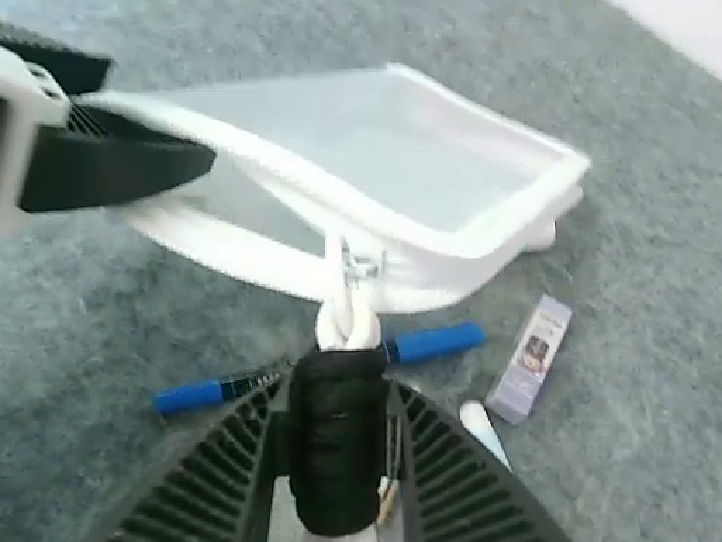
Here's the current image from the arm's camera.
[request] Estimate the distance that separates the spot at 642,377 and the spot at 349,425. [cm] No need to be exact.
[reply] Roughly 21 cm.
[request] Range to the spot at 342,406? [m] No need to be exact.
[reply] It's about 0.12 m away.
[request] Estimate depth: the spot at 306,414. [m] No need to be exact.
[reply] Depth: 0.13 m.
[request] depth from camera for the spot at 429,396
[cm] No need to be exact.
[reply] Approximately 27 cm.
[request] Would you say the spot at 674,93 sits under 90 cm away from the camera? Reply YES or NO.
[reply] YES
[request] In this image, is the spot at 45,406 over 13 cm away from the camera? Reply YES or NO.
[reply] YES
